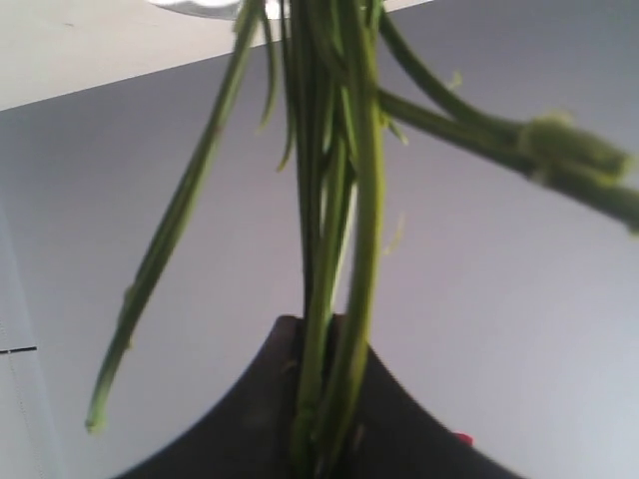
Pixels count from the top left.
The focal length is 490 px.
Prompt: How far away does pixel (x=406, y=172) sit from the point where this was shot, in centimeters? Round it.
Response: 73 cm

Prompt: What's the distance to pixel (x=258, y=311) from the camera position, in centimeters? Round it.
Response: 80 cm

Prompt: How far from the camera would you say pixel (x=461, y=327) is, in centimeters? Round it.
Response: 76 cm

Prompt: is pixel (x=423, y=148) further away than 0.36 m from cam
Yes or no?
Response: Yes

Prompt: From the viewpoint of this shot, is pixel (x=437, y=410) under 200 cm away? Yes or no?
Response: Yes

